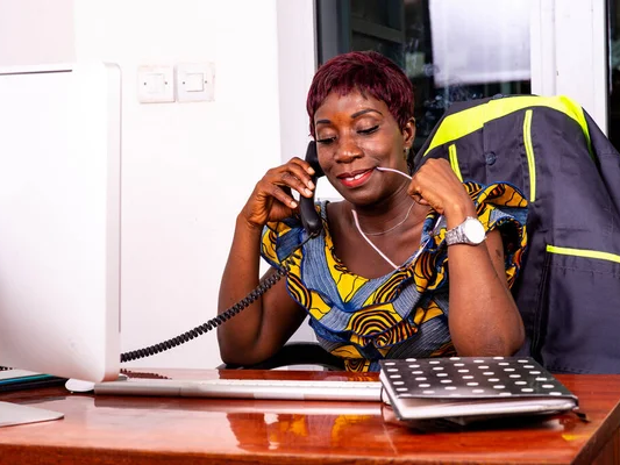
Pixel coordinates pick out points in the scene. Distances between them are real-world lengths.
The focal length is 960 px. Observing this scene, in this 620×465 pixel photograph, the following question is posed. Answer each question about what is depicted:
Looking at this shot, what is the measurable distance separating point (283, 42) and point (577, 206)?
122 cm

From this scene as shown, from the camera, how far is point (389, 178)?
1.92m

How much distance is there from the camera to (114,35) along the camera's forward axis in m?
2.80

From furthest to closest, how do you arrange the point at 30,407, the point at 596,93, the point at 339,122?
the point at 596,93 > the point at 339,122 > the point at 30,407

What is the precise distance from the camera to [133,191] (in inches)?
110

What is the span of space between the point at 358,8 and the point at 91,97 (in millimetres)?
1911

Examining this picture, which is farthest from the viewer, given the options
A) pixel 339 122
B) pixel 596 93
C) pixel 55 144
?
pixel 596 93

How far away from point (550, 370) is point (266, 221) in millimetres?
637

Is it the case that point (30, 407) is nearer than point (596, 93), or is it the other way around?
point (30, 407)

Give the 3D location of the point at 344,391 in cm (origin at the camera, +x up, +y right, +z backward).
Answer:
(-21, 5, -127)

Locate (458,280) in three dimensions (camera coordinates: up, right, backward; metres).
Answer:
(-0.08, 0.25, -1.61)

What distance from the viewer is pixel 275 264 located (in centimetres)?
201

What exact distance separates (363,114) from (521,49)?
3.39 ft

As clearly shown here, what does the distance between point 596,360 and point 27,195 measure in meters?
1.14

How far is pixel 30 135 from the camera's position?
112cm

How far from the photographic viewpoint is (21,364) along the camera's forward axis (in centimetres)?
122

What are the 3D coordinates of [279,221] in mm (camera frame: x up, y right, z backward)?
(23, -64, -2025)

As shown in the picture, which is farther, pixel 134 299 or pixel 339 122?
pixel 134 299

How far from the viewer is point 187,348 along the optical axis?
2.79m

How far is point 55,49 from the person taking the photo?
2826 mm

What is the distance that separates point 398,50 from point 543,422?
6.33 feet

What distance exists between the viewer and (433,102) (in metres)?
2.83

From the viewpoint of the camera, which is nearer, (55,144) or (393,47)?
(55,144)
